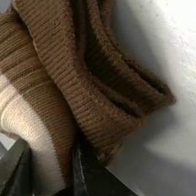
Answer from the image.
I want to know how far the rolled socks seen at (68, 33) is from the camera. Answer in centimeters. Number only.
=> 11.2
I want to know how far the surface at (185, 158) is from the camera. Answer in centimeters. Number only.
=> 11.5
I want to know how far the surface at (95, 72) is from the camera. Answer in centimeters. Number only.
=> 11.8
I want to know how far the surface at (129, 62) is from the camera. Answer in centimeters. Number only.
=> 11.5
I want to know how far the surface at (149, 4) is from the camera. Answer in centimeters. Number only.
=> 10.6
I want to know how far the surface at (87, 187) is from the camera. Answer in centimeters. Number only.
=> 8.5
